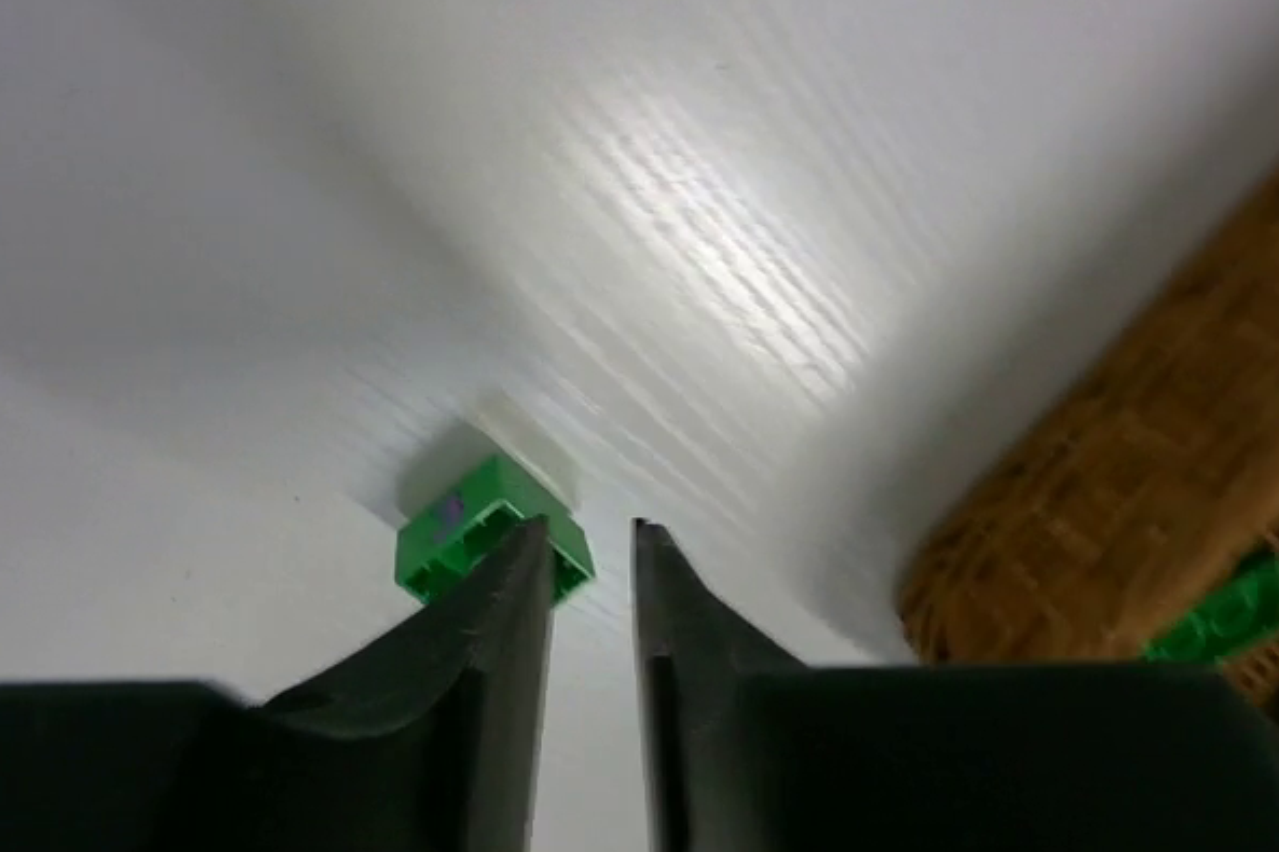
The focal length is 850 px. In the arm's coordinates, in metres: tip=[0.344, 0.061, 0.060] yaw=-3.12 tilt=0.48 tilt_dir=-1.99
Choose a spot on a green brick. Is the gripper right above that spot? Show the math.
Green brick: at (469, 523)
Where the gripper would land: (546, 417)
Error right in the image ≈ -0.019 m
Error up in the image ≈ -0.015 m
Image right, in the arm's axes = (cos(yaw), sin(yaw)) = (cos(-3.12), sin(-3.12)) = (-1.000, -0.022)
Image up, in the arm's axes = (-sin(yaw), cos(yaw)) = (0.022, -1.000)
Move = error right × image right + error up × image up = -0.019 × (-1.000, -0.022) + (-0.015) × (0.022, -1.000) = (0.019, 0.015) m
Target = tip + move = (0.344, 0.061) + (0.019, 0.015) = (0.363, 0.076) m
Length of the move = √(0.019² + 0.015²) = 0.024 m
Lined up (within 0.02 m)? 0.024 ≥ 0.02, so no
